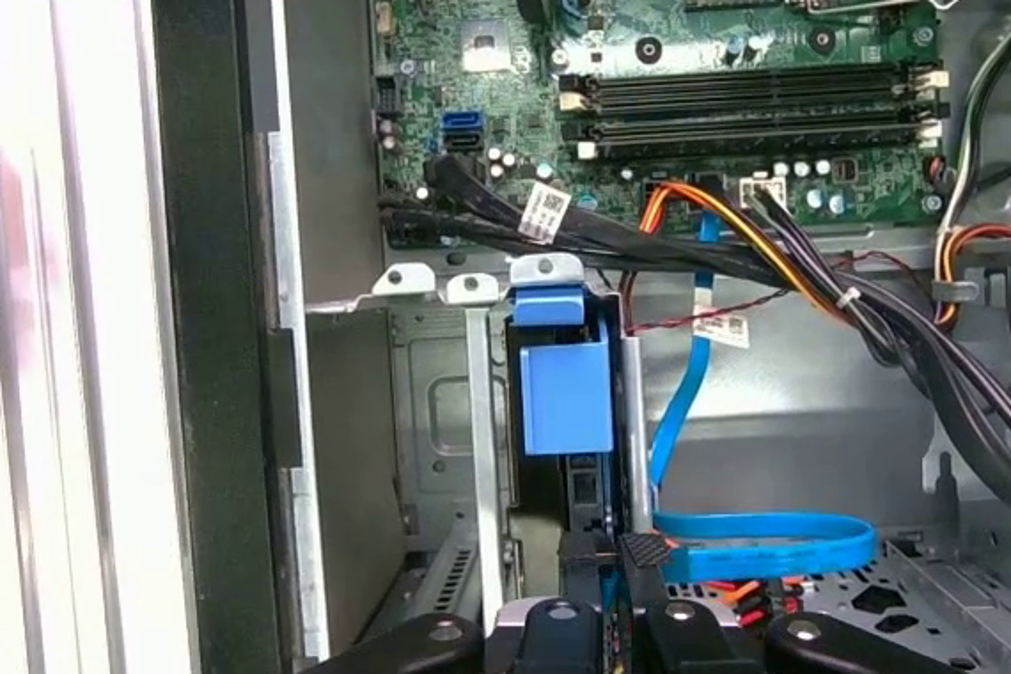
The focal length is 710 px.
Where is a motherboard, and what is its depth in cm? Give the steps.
Position in the image: (596, 31)
Edges: (375, 44), (937, 44)
Size in the image = 937 - 375 = 562 px
Actual size ≈ 24.3 cm
Distance from the camera = focal length × actual size / size in the image = 710 × 24.3 / 562 = 30.7 cm
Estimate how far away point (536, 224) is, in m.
0.24
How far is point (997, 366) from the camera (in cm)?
24.5
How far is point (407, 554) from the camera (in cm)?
31.7
